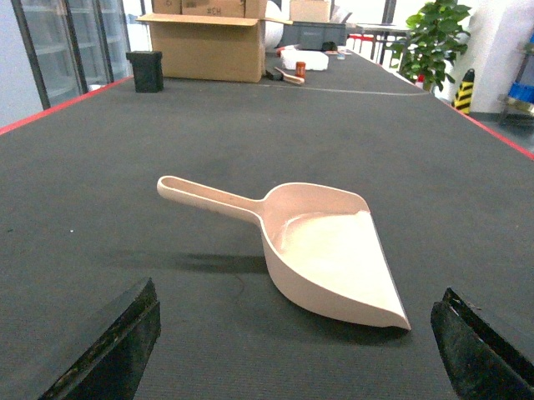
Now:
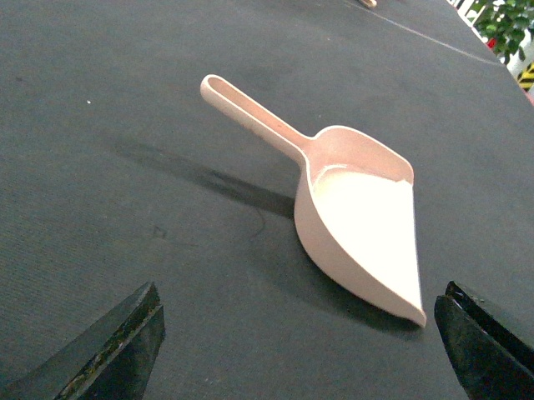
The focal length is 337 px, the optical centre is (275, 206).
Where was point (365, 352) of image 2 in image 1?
[361, 369]
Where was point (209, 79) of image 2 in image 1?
[163, 180]
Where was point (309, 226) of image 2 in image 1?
[278, 272]
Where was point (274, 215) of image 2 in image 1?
[251, 274]
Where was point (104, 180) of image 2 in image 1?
[95, 290]
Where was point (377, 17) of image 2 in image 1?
[308, 89]
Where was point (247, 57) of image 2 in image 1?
[201, 154]
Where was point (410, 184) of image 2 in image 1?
[367, 212]
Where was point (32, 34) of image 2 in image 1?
[16, 193]
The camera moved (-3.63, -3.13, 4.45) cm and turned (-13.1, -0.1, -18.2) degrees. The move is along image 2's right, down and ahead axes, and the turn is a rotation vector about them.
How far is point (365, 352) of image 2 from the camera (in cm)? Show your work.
Match in image 1: (361, 369)
Lens distortion: small
Without the rotation = (361, 369) rotated by (13.1, 0.1, 18.2) degrees = (315, 300)
Parallax in y = 300 − 352 = -52 px
Pixels from centre = 300 − 206 = 94 px
Depth = (focal length × move down − pixels from centre × move ahead) / parallax = (337 × (-3.13) − 94 × 4.45) / (-52) = (-1054.81 − 418.3) / (-52) = -1473.11 / (-52) = 28.3 cm
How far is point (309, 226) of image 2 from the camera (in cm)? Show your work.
Match in image 1: (278, 272)
Lens distortion: small
Without the rotation = (278, 272) rotated by (13.1, 0.1, 18.2) degrees = (270, 193)
Parallax in x = 270 − 309 = -39 px
Pixels from centre = 270 − 275 = -5 px
Depth = (focal length × move right − pixels from centre × move ahead) / parallax = (337 × (-3.63) − (-5) × 4.45) / (-39) = (-1223.31 − (-22.25)) / (-39) = -1201.06 / (-39) = 30.8 cm
